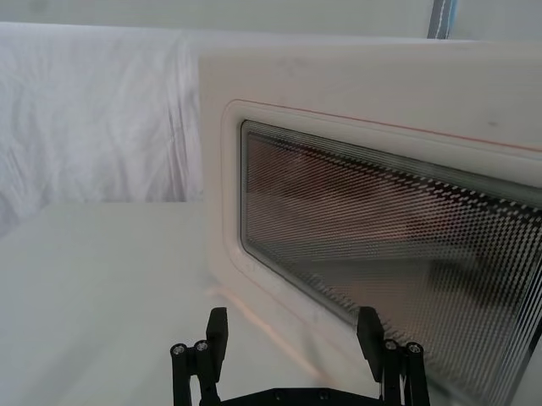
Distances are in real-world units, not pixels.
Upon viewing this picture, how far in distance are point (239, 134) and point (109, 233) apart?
13.01 inches

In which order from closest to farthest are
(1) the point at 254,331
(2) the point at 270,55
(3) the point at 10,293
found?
(2) the point at 270,55 < (1) the point at 254,331 < (3) the point at 10,293

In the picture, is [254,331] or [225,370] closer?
[225,370]

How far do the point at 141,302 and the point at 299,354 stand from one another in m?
0.186

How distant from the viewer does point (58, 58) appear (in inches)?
23.13

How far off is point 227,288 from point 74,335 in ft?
0.505

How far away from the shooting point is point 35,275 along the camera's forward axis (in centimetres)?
40.8

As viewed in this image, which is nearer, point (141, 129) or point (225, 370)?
point (225, 370)

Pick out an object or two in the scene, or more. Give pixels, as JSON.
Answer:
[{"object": "dark window", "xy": [381, 255]}]

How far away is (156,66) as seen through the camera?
23.81 inches

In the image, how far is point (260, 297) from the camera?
0.319m

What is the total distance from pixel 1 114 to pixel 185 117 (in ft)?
1.087

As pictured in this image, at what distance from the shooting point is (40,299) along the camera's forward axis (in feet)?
1.214

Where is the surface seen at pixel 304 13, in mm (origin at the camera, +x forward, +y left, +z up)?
(829, -77, 474)

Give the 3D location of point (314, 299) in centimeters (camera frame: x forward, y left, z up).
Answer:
(26.3, -3.2, -7.5)

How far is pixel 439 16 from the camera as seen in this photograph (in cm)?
84.9

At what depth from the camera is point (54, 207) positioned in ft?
1.948

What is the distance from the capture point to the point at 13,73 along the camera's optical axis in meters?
0.589
